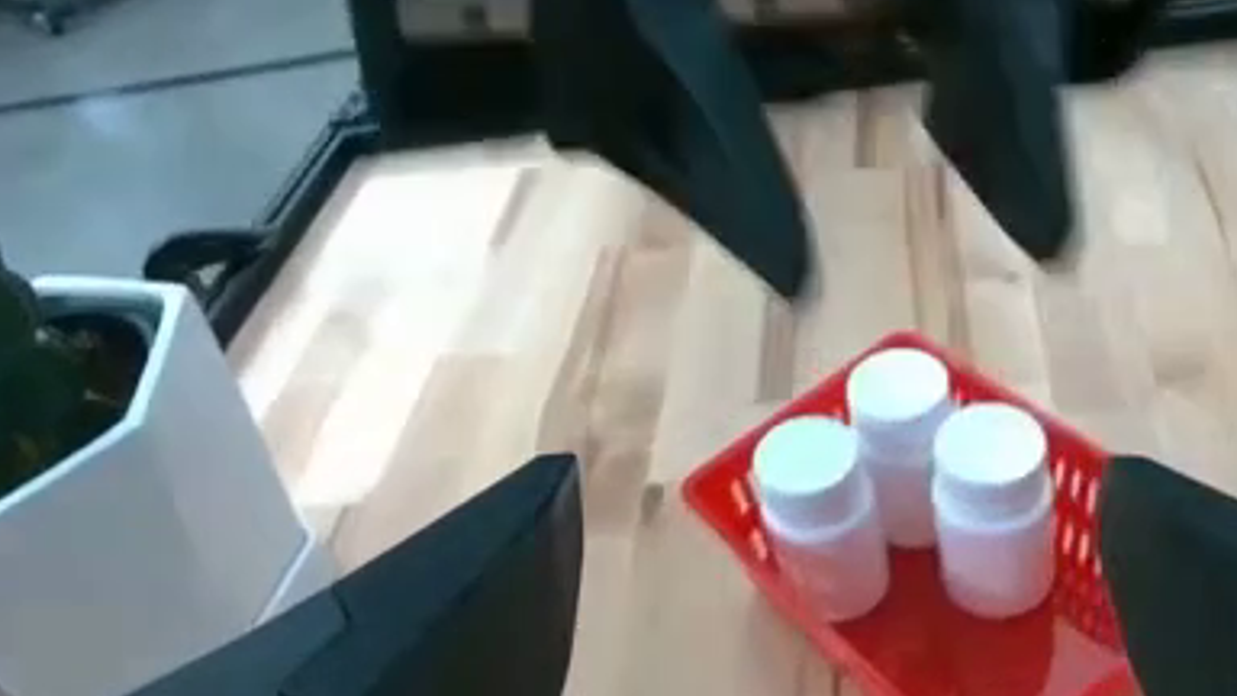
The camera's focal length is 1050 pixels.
With fingers that open to 3 inches, is the round cap at (987, 443) narrow enough for the gripper to close around it?
yes
How do I get the round cap at (987, 443) to the location of the red basket at (993, 691)? Answer in camera directions: left/right, up/down, forward/back. Round it.
0 inches to the right, 3 inches down and 0 inches forward
Which 3D move takes the pill bottle at (903, 404) to the red basket at (993, 691), stated as camera left/right, up/down and forward/back distances? Round it.
1 inch to the right, 4 inches down and 0 inches back
